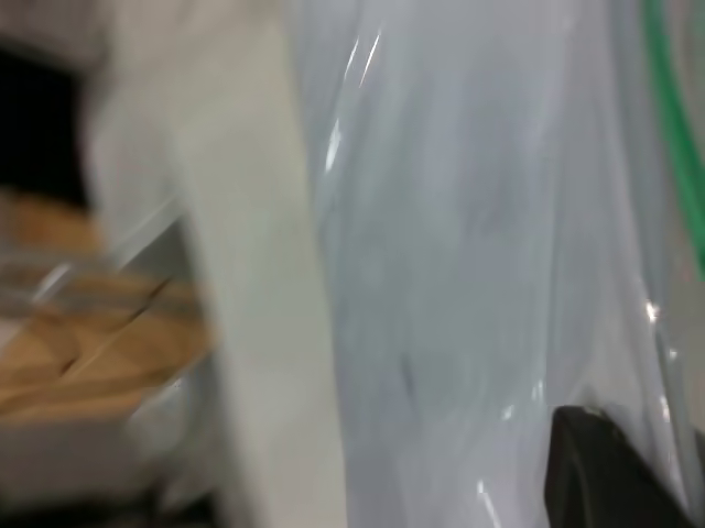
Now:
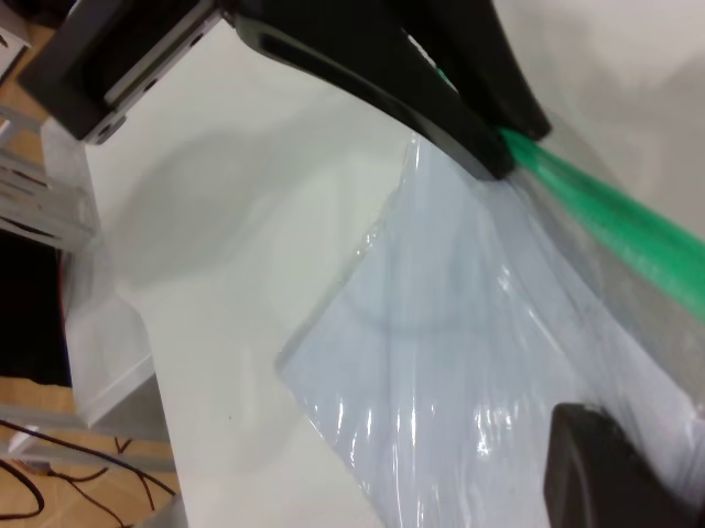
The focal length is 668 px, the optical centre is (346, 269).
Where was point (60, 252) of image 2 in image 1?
[67, 77]
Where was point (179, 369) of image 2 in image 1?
[212, 216]
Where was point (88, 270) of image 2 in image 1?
[100, 97]
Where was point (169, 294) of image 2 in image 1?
[192, 120]
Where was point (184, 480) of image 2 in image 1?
[228, 350]
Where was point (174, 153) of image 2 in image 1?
out of view
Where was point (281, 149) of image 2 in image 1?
out of view
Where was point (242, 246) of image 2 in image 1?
[286, 51]
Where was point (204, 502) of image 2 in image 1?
[254, 377]
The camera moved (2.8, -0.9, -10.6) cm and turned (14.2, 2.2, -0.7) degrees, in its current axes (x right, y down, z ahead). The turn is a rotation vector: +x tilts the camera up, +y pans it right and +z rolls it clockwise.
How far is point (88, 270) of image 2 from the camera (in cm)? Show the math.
Match in image 1: (100, 97)
Lens distortion: small
Without the rotation = (100, 97) rotated by (-14.2, -2.2, 0.7) degrees = (80, 262)
Parallax in x = 80 − 88 = -8 px, too small to triangulate
Estimated depth ≈ 107.5 cm
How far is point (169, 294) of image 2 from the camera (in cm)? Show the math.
Match in image 1: (192, 120)
Lens distortion: small
Without the rotation = (192, 120) rotated by (-14.2, -2.2, 0.7) degrees = (169, 285)
Parallax in y = 285 − 294 = -9 px, too small to triangulate
Estimated depth ≈ 50.1 cm
